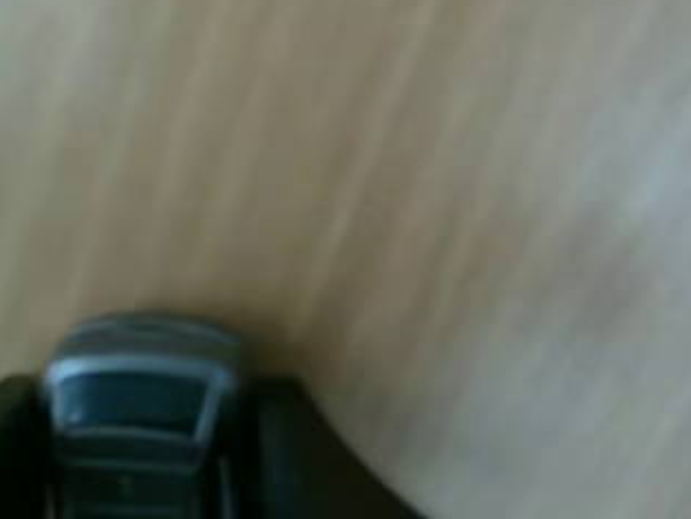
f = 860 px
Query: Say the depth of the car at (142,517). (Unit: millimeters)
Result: Close to 92 mm.
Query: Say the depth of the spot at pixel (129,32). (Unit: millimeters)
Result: Close to 78 mm.
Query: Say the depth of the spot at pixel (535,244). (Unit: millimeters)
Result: Close to 86 mm.
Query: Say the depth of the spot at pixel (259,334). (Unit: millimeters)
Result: Close to 91 mm.
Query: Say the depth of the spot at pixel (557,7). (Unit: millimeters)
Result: Close to 77 mm.
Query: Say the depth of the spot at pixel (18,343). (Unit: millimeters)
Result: Close to 92 mm.
